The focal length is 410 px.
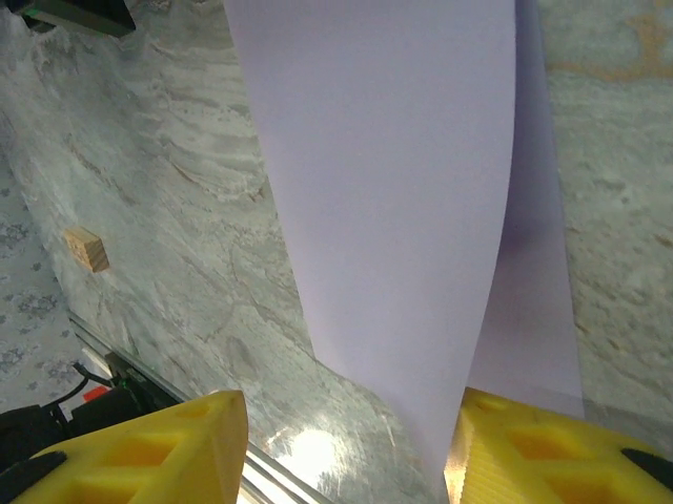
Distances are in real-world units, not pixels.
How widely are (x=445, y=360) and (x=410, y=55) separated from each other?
0.088m

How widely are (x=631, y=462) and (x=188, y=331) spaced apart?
268 mm

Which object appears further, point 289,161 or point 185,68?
point 185,68

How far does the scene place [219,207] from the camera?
0.637 feet

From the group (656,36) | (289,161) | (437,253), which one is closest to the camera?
(656,36)

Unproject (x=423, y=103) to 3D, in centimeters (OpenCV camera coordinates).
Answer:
(2.2, -3.8, 10.4)

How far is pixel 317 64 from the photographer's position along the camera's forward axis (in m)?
0.123

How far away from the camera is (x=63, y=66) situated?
0.275 meters

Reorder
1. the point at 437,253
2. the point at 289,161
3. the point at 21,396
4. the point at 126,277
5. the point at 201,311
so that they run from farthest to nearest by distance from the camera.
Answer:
the point at 21,396
the point at 126,277
the point at 201,311
the point at 289,161
the point at 437,253

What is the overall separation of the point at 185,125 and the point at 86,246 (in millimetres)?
228

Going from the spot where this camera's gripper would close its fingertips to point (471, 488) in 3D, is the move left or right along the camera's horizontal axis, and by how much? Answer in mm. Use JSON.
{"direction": "right", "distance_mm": 23}

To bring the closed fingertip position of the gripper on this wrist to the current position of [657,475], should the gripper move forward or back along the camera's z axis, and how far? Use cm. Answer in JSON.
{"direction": "back", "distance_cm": 3.7}

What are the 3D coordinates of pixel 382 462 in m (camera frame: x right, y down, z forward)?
(0.019, 0.089, 0.173)

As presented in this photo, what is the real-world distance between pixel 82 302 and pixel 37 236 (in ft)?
0.584

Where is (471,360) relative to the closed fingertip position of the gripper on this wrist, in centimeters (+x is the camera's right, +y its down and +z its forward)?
(3.8, -0.3, 2.8)

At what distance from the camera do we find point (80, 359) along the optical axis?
67.4cm

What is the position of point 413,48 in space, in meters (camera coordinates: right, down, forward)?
(0.019, -0.050, 0.100)

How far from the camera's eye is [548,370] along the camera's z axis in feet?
0.345

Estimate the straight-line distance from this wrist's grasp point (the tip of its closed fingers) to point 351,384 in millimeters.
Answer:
78

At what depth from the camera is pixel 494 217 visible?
0.101 metres

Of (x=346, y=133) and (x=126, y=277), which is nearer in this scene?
(x=346, y=133)

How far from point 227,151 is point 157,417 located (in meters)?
0.122

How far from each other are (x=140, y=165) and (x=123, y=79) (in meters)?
0.048

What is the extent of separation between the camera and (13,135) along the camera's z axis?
0.473 meters

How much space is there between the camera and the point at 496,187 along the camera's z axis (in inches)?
3.85

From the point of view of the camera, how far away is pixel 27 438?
34.9 centimetres
